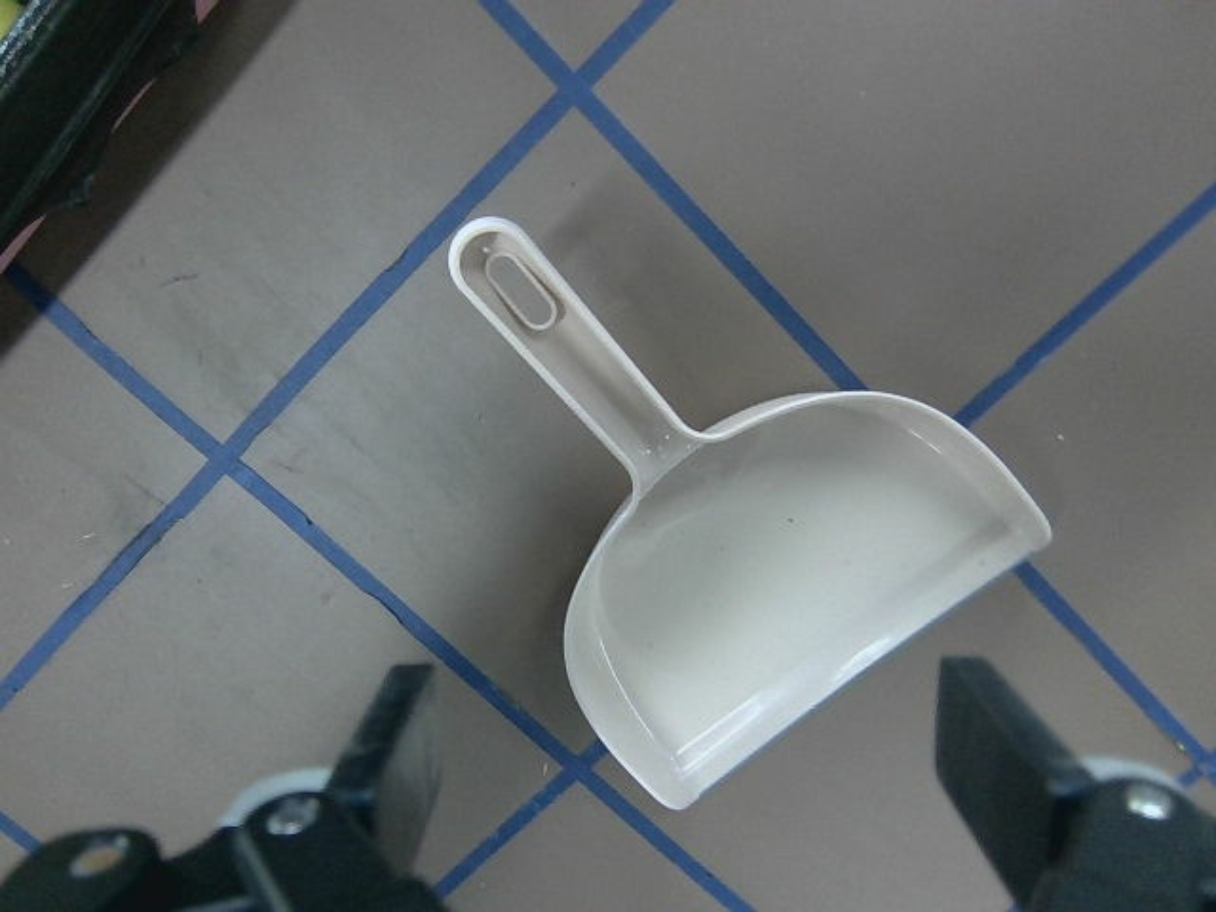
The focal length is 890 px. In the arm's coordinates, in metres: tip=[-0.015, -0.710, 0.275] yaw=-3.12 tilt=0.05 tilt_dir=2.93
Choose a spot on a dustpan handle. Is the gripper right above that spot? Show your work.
Dustpan handle: pixel (504, 274)
Going straight down, the gripper lands at: (636, 418)
Error right in the image ~ -0.059 m
Error up in the image ~ 0.065 m
Image right, in the arm's axes = (cos(yaw), sin(yaw)) = (cos(-3.12), sin(-3.12)) = (-1.000, -0.022)
Image up, in the arm's axes = (-sin(yaw), cos(yaw)) = (0.022, -1.000)
Move = error right * image right + error up * image up = -0.059 * (-1.000, -0.022) + 0.065 * (0.022, -1.000) = (0.060, -0.064) m
Target = tip + move = (-0.015, -0.710) + (0.060, -0.064) = (0.045, -0.774) m
Length of the move = sqrt(0.060**2 + (-0.064)**2) = 0.088 m
Lined up (within 0.02 m)? 0.088 >= 0.02, so no
